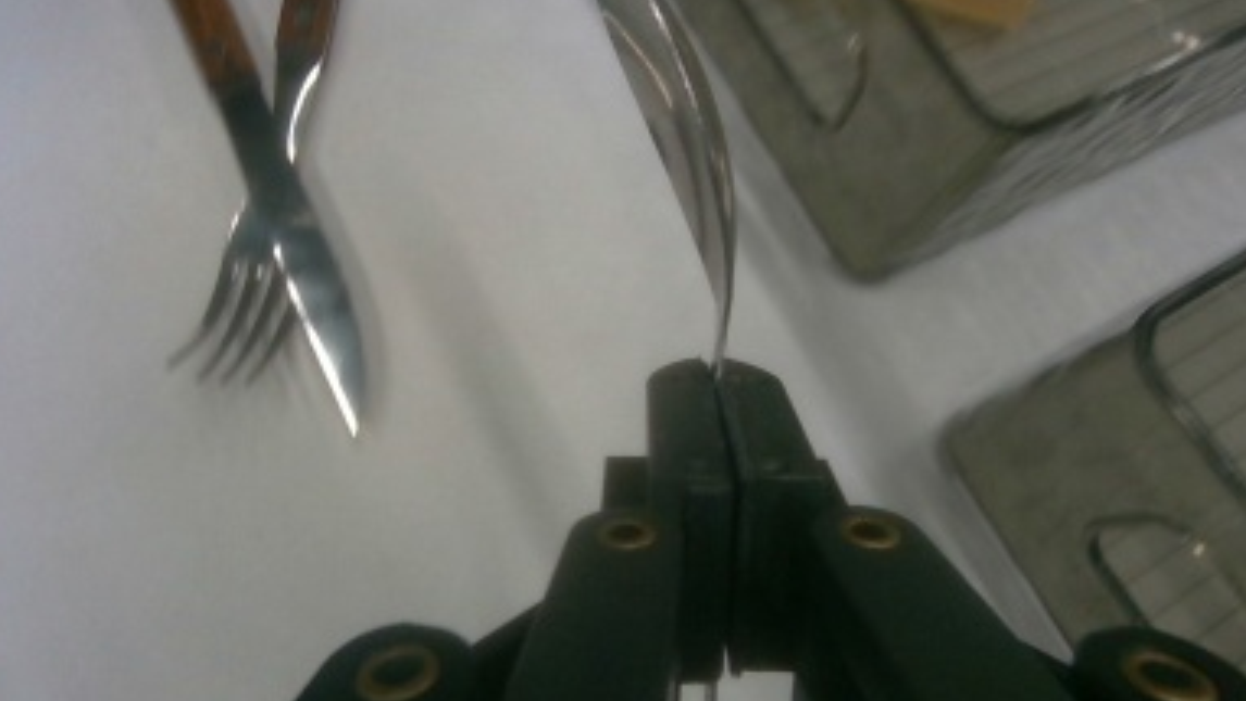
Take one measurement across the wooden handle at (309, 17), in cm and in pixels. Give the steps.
Physical size ~ 1.6 cm
Opposite edges: (280, 12), (335, 22)
Size in the image = sqrt((335 - 280)**2 + (22 - 12)**2) = 56 px
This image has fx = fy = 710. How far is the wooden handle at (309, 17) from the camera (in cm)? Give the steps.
Depth = focal length * physical size / size in the image = 710 * 1.6 / 56 = 20.3 cm
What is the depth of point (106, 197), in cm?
19.2
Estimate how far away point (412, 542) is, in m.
0.17
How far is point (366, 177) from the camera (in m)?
0.20
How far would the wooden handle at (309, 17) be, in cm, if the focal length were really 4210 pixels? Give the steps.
Depth = focal length * physical size / size in the image = 4210 * 1.6 / 56 = 120.3 cm
